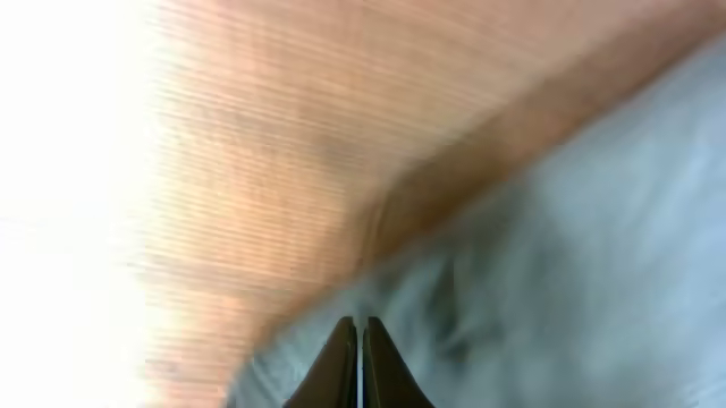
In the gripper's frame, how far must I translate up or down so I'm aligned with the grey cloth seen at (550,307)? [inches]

It's 1.8 inches down in the gripper's frame.

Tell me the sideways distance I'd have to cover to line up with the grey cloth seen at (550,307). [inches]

About 3.5 inches right.

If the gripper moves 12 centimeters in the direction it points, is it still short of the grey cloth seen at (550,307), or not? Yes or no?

no

